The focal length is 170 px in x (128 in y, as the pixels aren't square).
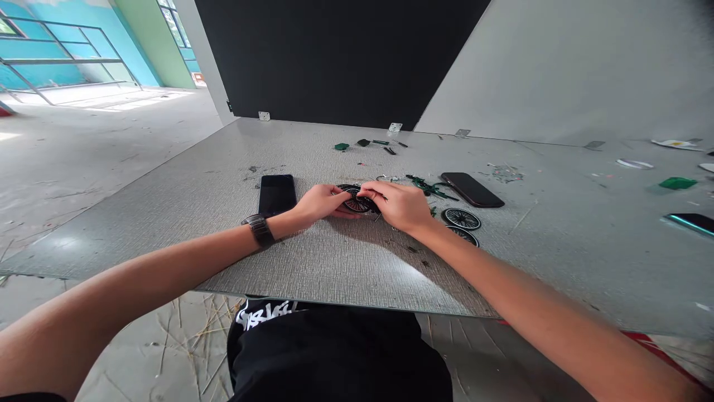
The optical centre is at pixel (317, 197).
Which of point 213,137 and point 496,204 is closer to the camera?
point 496,204

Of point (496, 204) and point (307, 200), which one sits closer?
point (307, 200)

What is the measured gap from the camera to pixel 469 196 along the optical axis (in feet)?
1.347

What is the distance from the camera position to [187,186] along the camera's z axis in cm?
38.1

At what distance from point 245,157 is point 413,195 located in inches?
17.68

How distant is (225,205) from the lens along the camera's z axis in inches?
13.52

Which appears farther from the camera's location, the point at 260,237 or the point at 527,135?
the point at 527,135

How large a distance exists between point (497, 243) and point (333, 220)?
0.982 ft

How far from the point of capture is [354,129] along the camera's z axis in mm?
715

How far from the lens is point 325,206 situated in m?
0.265

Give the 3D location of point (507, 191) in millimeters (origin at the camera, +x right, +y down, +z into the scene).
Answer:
(488, -22, 445)

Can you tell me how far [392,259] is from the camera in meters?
0.273

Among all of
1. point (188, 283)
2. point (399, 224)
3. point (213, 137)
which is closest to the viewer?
point (188, 283)

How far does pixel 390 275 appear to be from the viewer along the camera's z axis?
25.1cm

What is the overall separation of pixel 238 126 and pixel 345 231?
716 millimetres

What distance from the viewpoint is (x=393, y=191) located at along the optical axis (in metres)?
0.253

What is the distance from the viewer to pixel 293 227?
251 mm

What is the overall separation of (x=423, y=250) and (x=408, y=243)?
0.083 feet

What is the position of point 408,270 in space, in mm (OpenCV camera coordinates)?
(135, 145, 259)

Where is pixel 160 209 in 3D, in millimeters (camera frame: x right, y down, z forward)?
(-298, 29, 326)

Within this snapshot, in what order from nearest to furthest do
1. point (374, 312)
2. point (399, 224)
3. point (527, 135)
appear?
1. point (399, 224)
2. point (374, 312)
3. point (527, 135)

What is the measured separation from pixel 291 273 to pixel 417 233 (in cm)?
19.8

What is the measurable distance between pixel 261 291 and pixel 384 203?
241mm
